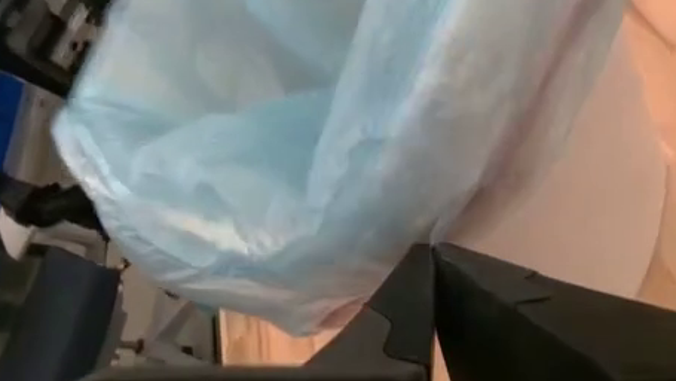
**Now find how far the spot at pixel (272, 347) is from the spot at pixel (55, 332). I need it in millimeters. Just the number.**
1185

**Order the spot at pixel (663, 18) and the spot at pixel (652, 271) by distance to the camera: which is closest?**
spot at pixel (652, 271)

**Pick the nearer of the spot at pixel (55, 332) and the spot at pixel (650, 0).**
spot at pixel (650, 0)

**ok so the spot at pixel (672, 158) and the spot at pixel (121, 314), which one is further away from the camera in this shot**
spot at pixel (121, 314)

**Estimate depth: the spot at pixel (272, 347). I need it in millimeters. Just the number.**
523

